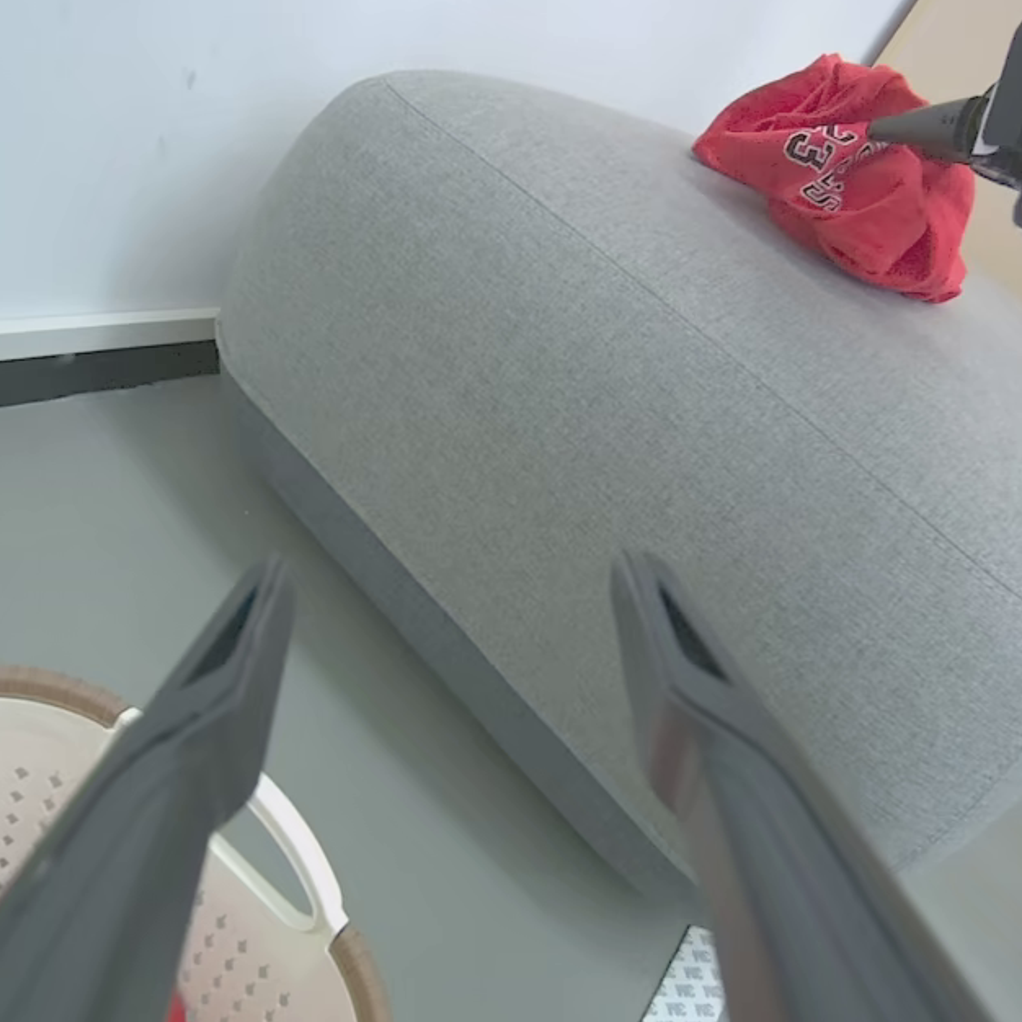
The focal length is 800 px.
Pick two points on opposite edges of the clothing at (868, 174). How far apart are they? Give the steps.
Actual size ≈ 15.4 cm
Opposite edges: (763, 86), (959, 251)
Size in the image = √((959 - 763)² + (251 - 86)²) = 256 px
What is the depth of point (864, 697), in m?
0.362
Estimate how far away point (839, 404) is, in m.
0.387
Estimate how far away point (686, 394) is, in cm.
39.4
